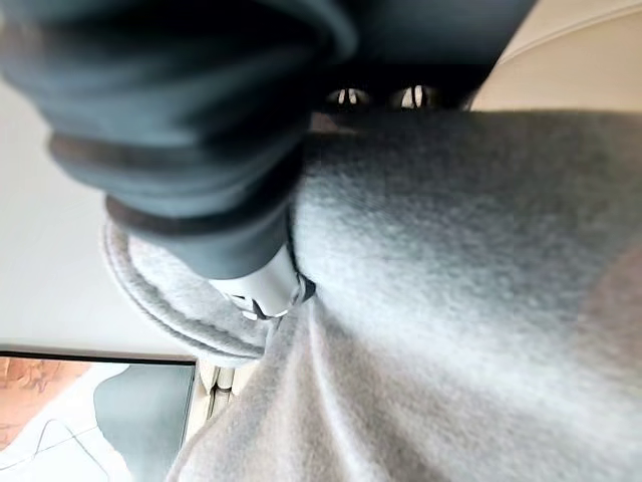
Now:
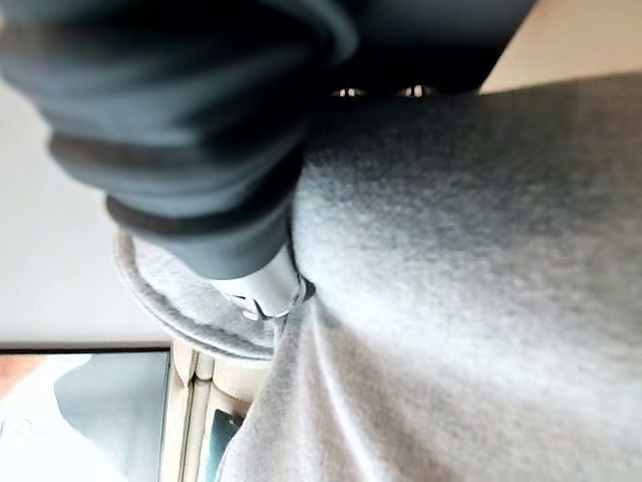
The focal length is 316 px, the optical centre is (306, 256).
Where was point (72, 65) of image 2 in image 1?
on the gripper
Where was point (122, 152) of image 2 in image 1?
on the gripper
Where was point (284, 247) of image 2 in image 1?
on the gripper
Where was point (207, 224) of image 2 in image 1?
on the gripper
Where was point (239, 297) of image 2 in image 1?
on the gripper
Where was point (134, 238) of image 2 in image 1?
on the gripper
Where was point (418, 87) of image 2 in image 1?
on the gripper
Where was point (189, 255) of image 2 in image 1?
on the gripper
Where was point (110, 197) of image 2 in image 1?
on the gripper
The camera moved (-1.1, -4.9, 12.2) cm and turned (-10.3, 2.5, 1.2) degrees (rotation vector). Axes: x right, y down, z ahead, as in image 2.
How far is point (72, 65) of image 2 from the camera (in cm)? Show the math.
Same point in image 1: it moves with the camera, so can't triangulate
Estimated depth: about 5.0 cm
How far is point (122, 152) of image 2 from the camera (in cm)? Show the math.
Same point in image 1: it moves with the camera, so can't triangulate
Estimated depth: about 6.7 cm
